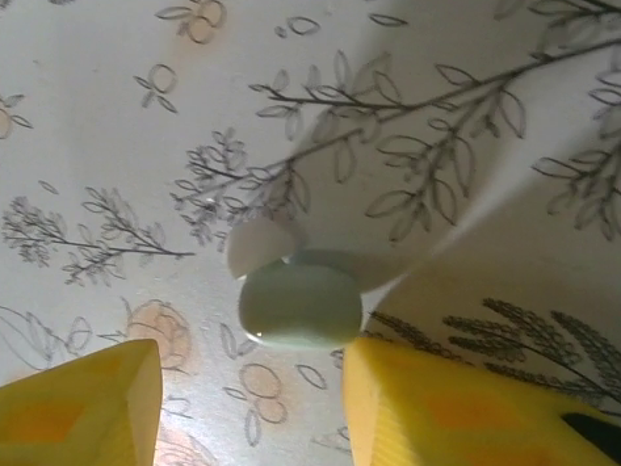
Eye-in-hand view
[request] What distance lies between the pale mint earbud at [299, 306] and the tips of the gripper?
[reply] Around 16 mm.
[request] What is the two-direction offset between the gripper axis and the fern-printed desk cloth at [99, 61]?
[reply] Left: 32 mm / up: 47 mm.
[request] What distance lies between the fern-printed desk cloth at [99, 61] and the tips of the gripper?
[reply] Around 68 mm.
